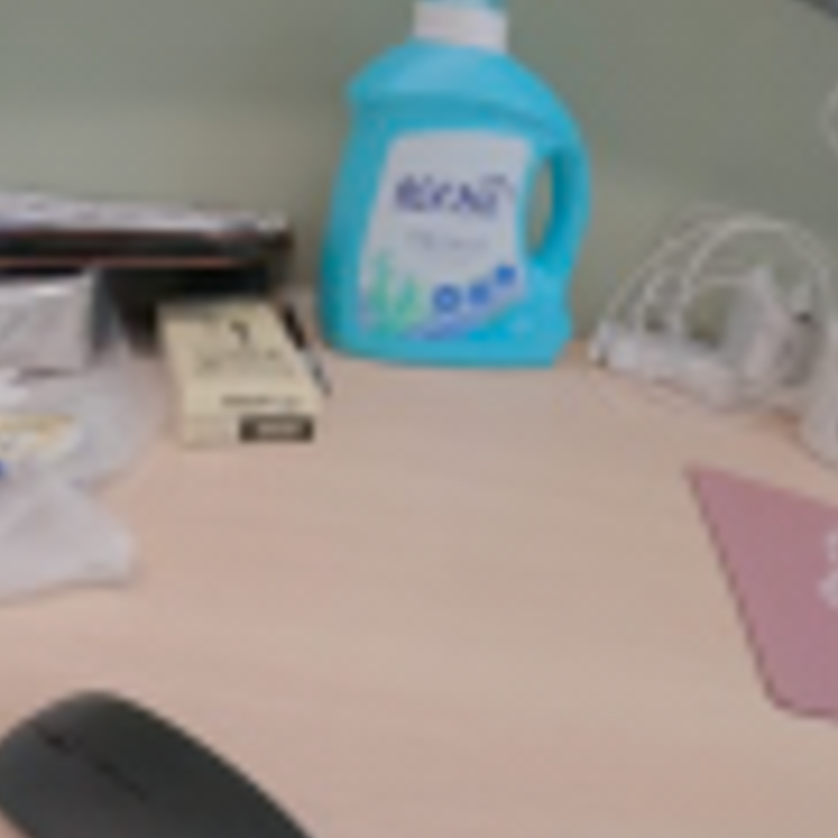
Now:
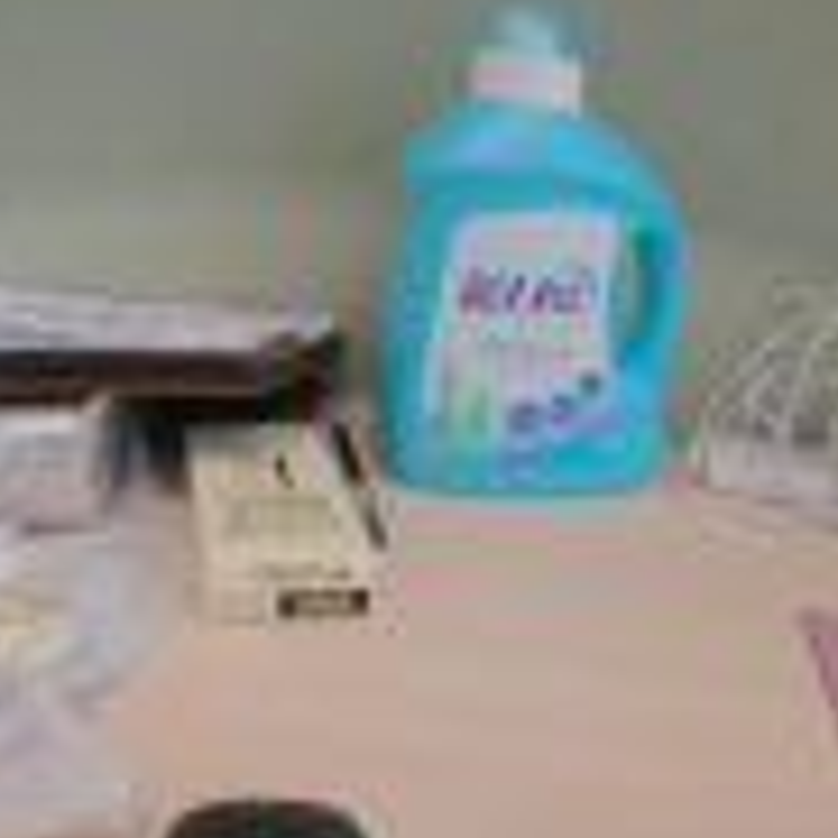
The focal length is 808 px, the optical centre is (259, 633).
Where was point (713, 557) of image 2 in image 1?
[609, 420]
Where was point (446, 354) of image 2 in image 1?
[381, 244]
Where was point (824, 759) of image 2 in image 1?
[699, 566]
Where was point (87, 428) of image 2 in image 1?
[78, 293]
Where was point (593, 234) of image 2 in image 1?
[510, 152]
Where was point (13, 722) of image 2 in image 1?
[33, 499]
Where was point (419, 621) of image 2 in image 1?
[356, 453]
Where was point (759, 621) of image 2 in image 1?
[646, 467]
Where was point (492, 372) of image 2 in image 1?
[420, 260]
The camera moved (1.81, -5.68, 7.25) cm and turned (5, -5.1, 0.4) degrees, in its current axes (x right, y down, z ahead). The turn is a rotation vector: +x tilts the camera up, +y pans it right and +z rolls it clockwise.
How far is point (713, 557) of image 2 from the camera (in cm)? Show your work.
In image 1: (609, 420)
Lens distortion: too large to triangulate
Depth by eye ≈ 39.2 cm
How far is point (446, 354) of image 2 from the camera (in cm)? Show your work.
In image 1: (381, 244)
Lens distortion: too large to triangulate
Depth by eye ≈ 39.1 cm
